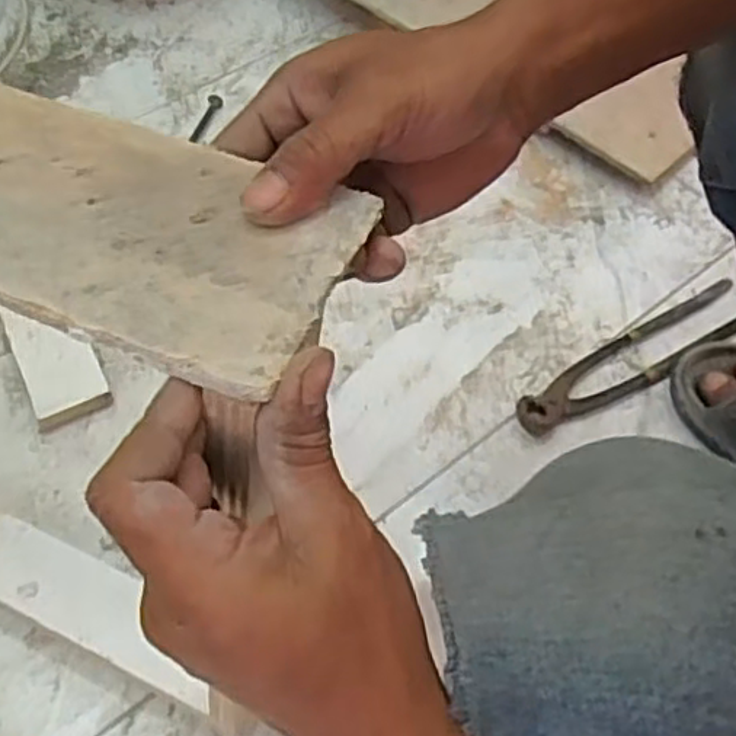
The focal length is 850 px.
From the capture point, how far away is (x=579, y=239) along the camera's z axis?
80.2 centimetres

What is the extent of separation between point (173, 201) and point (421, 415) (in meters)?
0.439

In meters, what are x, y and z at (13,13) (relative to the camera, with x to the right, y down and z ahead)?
(-0.430, -0.429, 0.948)

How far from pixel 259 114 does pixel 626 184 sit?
609 millimetres

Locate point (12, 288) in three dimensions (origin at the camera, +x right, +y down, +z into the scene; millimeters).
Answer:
(-114, -25, 262)

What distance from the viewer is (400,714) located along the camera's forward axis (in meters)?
0.254

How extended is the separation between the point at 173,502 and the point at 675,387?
55.3cm

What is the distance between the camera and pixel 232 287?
0.880 feet

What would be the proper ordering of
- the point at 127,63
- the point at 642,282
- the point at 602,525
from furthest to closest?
the point at 127,63
the point at 642,282
the point at 602,525

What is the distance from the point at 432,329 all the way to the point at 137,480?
0.521m

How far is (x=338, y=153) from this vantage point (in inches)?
10.91

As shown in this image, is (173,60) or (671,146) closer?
(671,146)

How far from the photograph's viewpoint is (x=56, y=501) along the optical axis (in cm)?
64.7

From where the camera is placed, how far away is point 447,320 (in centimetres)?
74.9

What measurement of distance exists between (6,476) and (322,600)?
49.5 cm

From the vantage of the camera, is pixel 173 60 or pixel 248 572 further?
pixel 173 60

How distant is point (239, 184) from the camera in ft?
0.955

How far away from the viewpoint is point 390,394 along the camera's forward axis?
2.312ft

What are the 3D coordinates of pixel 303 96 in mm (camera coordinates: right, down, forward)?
(-23, -97, 294)

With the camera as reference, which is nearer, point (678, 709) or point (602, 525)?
point (678, 709)

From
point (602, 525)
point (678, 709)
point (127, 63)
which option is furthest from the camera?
point (127, 63)

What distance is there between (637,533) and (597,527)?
0.011m

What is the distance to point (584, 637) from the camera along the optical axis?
240mm
